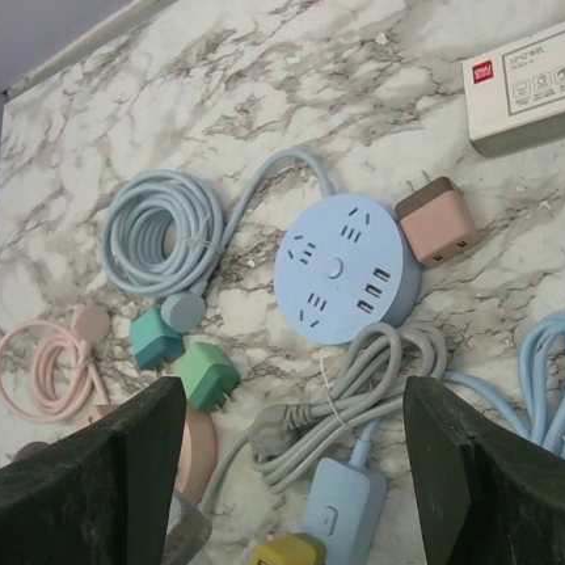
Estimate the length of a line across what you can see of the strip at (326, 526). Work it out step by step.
Actual span ≈ 4.9 cm
Opposite edges: (302, 520), (372, 539)
Span in the image = sqrt((372 - 302)^2 + (539 - 520)^2) = 73 px
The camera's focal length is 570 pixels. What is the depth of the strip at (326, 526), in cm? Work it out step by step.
Distance from the camera = focal length * actual span / span in the image = 570 * 4.9 / 73 = 38.3 cm
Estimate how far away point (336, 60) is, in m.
0.463
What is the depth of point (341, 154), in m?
0.447
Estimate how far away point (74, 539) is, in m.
0.079
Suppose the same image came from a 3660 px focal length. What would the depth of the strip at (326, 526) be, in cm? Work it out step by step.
Distance from the camera = focal length * actual span / span in the image = 3660 * 4.9 / 73 = 245.7 cm
